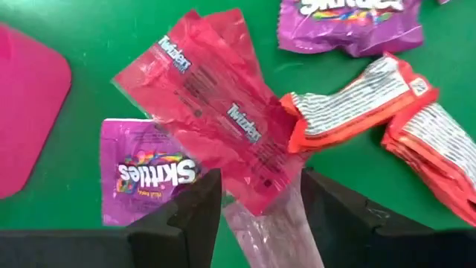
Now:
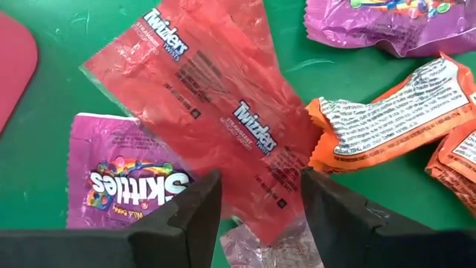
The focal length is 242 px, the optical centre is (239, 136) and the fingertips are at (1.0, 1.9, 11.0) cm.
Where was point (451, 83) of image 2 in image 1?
[394, 74]
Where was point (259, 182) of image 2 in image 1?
[249, 166]
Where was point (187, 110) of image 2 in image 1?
[192, 111]
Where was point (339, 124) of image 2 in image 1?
[306, 112]
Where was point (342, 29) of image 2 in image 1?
[307, 38]
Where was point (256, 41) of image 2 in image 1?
[241, 53]
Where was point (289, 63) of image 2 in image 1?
[269, 67]
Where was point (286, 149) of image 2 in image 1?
[269, 138]
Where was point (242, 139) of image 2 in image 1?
[234, 132]
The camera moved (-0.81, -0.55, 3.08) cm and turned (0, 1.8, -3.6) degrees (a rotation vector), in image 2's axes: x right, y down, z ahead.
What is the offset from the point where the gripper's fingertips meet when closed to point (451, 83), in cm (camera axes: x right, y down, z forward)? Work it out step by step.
Match in image 1: (394, 74)
Lens distortion: small
Without the rotation = (394, 74) rotated by (0, -1.8, 3.6) degrees = (387, 85)
Parallax in x = 387 - 451 = -64 px
Pixels from centre = 387 - 239 = 148 px
Depth = (focal length * move right - pixels from centre * move ahead) / parallax = (242 * (-0.81) - 148 * 3.08) / (-64) = (-196.02 - 455.84) / (-64) = -651.86 / (-64) = 10.2 cm
Right of the camera = (x - centre x) * depth / focal length = (451 - 239) * 10.2 / 242 = 8.9 cm
Down from the camera = (y - centre y) * depth / focal length = (83 - 136) * 10.2 / 242 = -2.2 cm
Offset = (right, down, depth) - fingertips = (8.9, -2.2, 10.2) - (1.0, 1.9, 11.0) = (7.9, -4.1, -0.8) cm
Would closing now pinch that exact spot? no
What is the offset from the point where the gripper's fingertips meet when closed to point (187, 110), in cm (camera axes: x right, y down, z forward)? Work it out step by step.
Match in image 1: (192, 111)
Lens distortion: small
Without the rotation = (192, 111) rotated by (0, -1.8, 3.6) degrees = (186, 108)
Parallax in y = 108 - 110 = -2 px, too small to triangulate
Depth by eye ~ 10.4 cm
Right of the camera = (x - centre x) * depth / focal length = (187 - 239) * 10.4 / 242 = -2.2 cm
Down from the camera = (y - centre y) * depth / focal length = (110 - 136) * 10.4 / 242 = -1.1 cm
Offset = (right, down, depth) - fingertips = (-2.2, -1.1, 10.4) - (1.0, 1.9, 11.0) = (-3.2, -3.0, -0.6) cm
Would closing now pinch that exact spot? no
